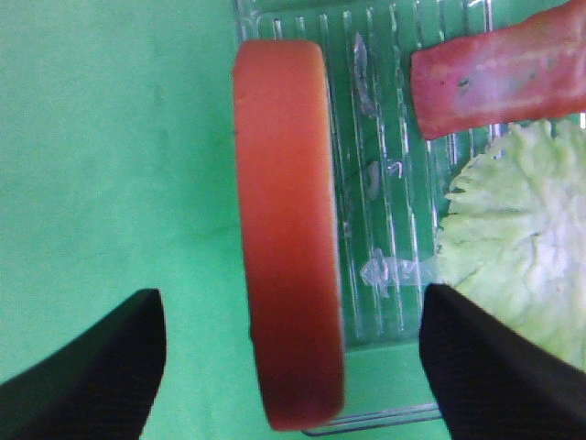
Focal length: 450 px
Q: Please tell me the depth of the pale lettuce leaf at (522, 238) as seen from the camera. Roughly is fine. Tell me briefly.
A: Close to 213 millimetres.
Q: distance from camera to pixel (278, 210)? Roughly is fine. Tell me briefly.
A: It's about 89 millimetres away.
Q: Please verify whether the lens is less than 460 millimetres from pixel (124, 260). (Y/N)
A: Y
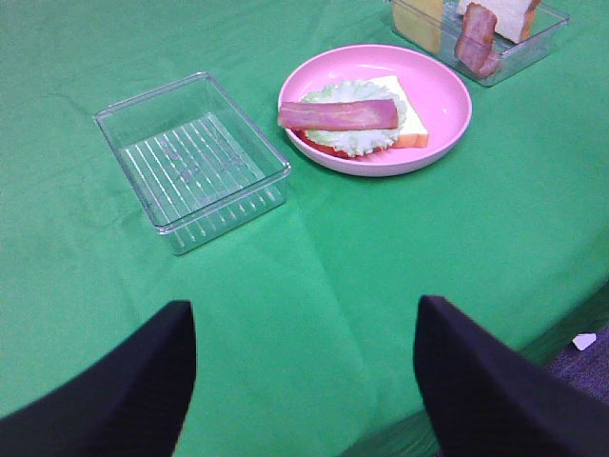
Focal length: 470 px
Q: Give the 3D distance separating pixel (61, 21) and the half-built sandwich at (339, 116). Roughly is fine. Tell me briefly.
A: About 505 millimetres apart.
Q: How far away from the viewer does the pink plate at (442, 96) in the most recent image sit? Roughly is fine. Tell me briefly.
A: Approximately 549 millimetres.
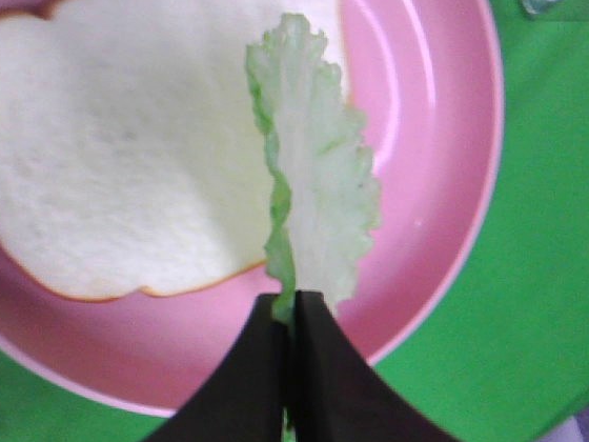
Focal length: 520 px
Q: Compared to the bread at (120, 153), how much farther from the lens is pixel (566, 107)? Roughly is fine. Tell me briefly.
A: Pixel (566, 107) sits 103 millimetres further back.
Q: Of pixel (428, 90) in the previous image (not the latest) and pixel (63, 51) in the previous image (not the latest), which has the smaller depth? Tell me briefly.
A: I'd say pixel (428, 90) in the previous image (not the latest).
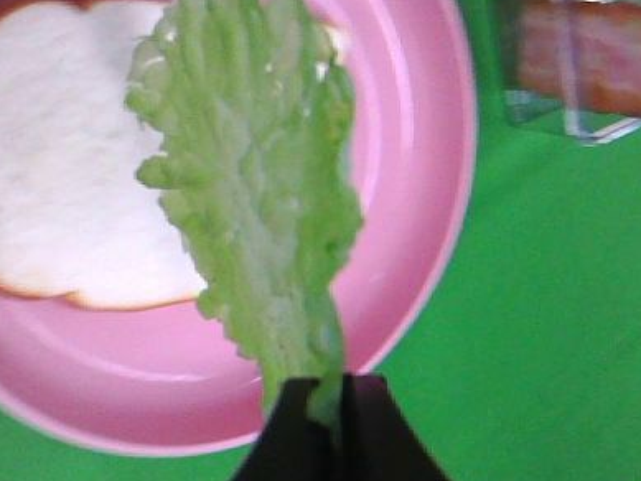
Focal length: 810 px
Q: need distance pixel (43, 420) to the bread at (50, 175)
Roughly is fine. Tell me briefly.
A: Roughly 76 millimetres in a straight line.
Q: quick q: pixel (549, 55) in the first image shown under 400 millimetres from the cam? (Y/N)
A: Y
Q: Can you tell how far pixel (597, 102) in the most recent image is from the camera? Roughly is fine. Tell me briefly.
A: Maybe 323 millimetres.
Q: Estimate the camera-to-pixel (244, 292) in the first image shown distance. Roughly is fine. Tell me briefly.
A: I'd say 230 millimetres.
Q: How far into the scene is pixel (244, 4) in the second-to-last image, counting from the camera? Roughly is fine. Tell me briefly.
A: Around 167 millimetres.
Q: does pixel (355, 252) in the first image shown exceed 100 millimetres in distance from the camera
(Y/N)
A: Y
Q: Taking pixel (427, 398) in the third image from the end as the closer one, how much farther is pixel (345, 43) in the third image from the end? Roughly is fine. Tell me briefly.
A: Pixel (345, 43) in the third image from the end is 541 millimetres farther back.
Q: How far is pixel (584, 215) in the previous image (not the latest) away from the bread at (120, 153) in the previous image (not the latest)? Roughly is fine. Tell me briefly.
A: About 245 millimetres, straight-line.
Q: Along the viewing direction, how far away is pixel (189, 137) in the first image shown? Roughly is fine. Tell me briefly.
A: 216 millimetres or so.
